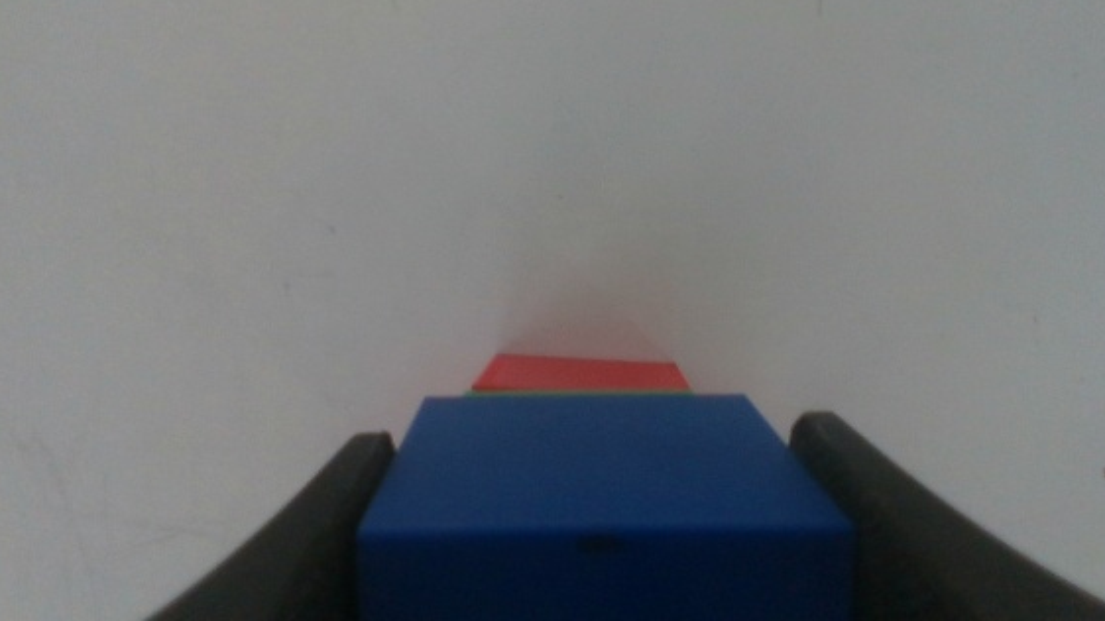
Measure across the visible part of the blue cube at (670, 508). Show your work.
Physical size ~ 5.3 cm
Edges: (370, 508), (836, 508)
Size in the image = 836 - 370 = 466 px
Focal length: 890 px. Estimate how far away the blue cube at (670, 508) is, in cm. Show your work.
Depth = focal length * physical size / size in the image = 890 * 5.3 / 466 = 10.1 cm
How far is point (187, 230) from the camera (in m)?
0.245
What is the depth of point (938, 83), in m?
0.251
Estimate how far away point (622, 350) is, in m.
0.250
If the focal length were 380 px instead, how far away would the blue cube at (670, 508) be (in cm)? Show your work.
Depth = focal length * physical size / size in the image = 380 * 5.3 / 466 = 4.3 cm
